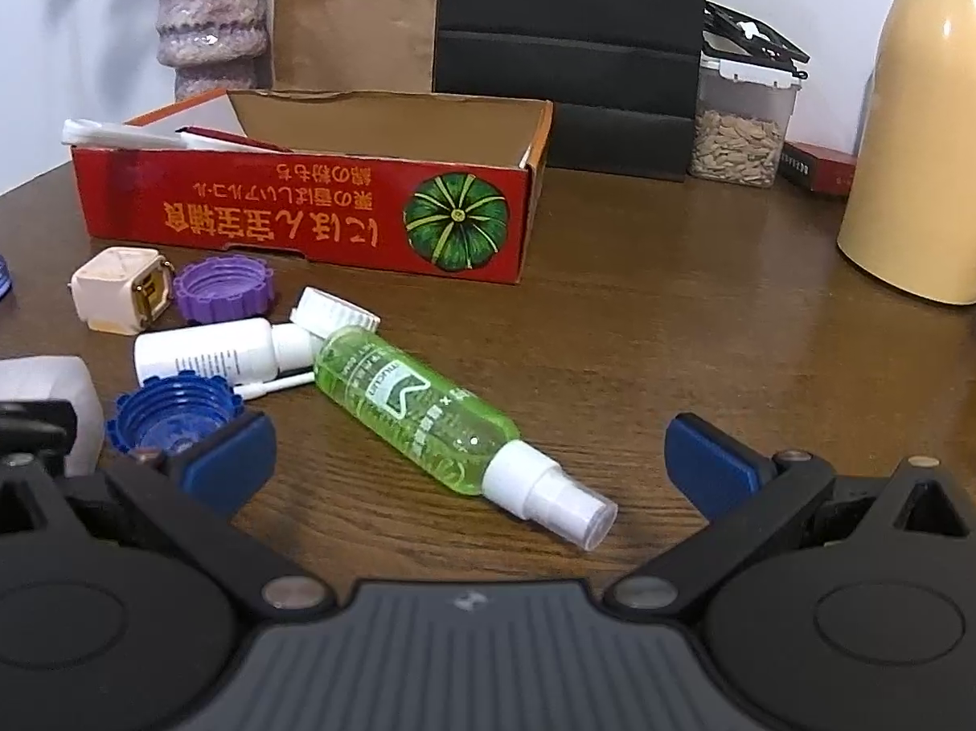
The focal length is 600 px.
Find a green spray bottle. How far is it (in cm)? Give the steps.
Pixel: (441, 426)
Edge pixels: (416, 464), (470, 393)
Span in the image = sqrt((470 - 416)^2 + (464 - 393)^2) = 89 px
Actual span: about 3.1 cm
Distance from the camera = focal length * actual span / span in the image = 600 * 3.1 / 89 = 20.9 cm
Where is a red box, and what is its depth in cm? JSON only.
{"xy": [411, 184], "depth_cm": 32.5}
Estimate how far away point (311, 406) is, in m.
0.239
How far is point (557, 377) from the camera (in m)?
0.269
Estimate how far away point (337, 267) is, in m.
0.356
